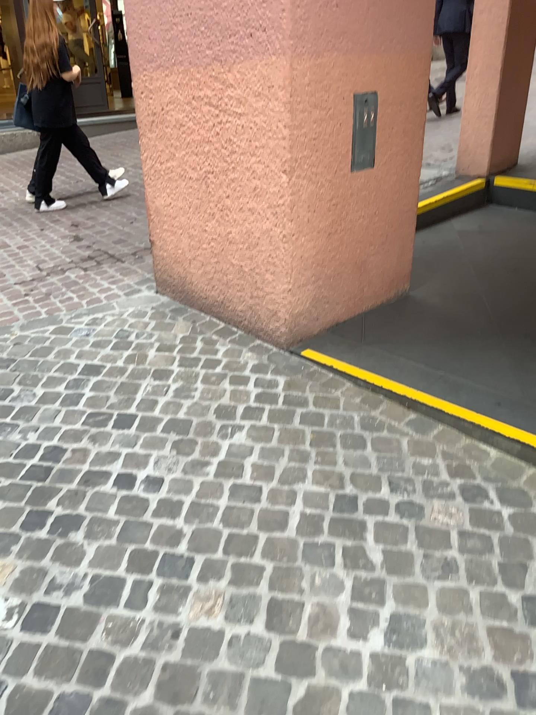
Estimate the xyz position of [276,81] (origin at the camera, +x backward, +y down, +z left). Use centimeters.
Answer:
(-219, -99, -3)

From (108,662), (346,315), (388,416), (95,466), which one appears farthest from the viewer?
(346,315)

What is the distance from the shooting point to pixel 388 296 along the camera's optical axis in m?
3.07

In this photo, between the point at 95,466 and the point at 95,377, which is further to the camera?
the point at 95,377

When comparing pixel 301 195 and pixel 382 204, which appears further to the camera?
pixel 382 204

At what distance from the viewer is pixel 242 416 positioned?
89.2 inches

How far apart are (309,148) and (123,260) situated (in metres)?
1.78

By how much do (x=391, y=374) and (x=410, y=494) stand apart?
63 centimetres

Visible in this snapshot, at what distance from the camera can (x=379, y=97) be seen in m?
2.53

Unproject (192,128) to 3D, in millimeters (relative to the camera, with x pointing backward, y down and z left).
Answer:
(-2582, -959, 322)

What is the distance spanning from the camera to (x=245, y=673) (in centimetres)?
142

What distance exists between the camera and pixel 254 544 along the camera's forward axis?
5.72ft

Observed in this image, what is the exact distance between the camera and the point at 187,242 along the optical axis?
9.45ft

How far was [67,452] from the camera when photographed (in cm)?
212

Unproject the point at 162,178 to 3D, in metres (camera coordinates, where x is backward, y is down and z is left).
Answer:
(-2.88, -0.83, 0.51)

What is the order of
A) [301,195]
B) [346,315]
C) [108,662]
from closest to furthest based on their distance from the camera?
1. [108,662]
2. [301,195]
3. [346,315]

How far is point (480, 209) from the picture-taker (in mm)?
4785

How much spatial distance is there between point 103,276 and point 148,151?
927mm

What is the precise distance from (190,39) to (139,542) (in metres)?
1.95

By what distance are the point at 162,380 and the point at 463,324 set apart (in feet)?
4.70

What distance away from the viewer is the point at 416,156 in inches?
111

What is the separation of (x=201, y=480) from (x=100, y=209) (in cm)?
358

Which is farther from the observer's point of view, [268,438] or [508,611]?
[268,438]
